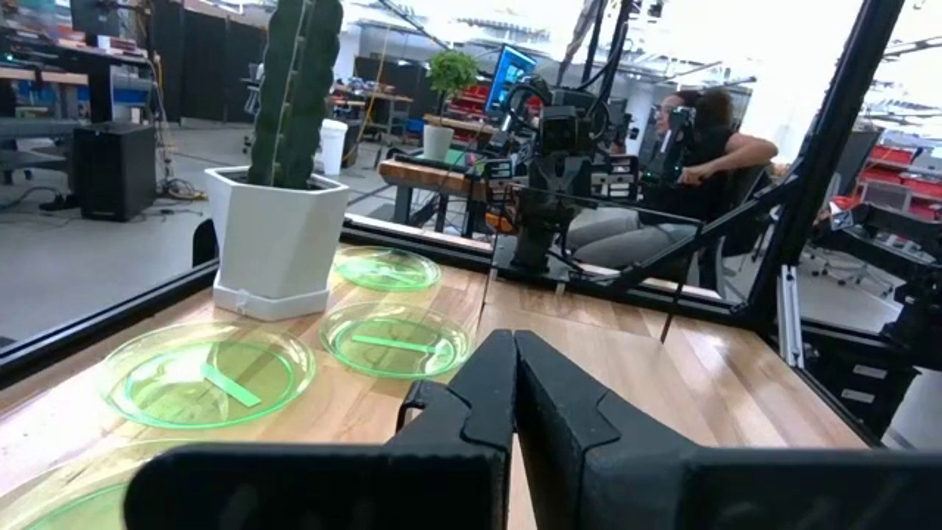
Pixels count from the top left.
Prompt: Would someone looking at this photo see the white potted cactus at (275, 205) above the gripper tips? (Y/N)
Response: Y.

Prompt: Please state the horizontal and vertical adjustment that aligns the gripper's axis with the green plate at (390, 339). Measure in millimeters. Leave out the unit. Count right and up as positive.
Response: [-102, -191]

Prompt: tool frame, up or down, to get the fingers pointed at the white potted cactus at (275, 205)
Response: down

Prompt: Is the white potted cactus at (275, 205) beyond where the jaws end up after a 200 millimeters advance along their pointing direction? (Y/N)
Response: Y.

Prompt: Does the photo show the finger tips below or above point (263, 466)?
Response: Above.

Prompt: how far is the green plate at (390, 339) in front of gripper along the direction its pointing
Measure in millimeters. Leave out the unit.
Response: 361

